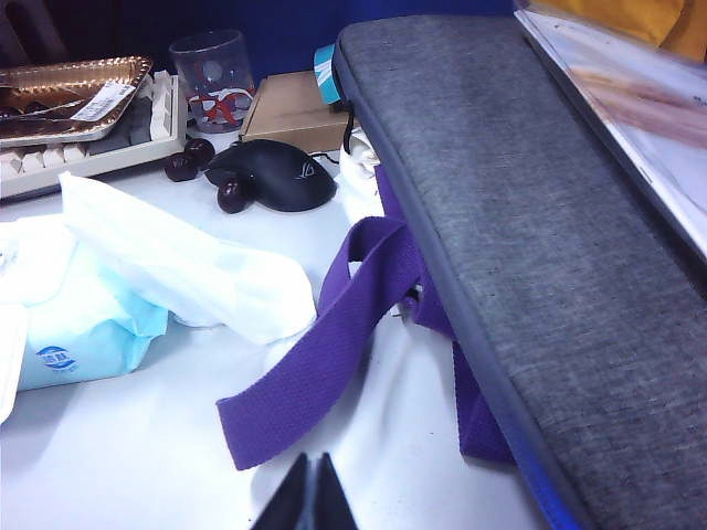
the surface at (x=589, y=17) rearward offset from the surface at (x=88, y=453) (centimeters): 23
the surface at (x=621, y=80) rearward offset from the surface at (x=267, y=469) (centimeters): 5
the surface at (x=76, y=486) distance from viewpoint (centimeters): 24
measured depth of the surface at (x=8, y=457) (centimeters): 25
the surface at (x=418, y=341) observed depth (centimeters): 28
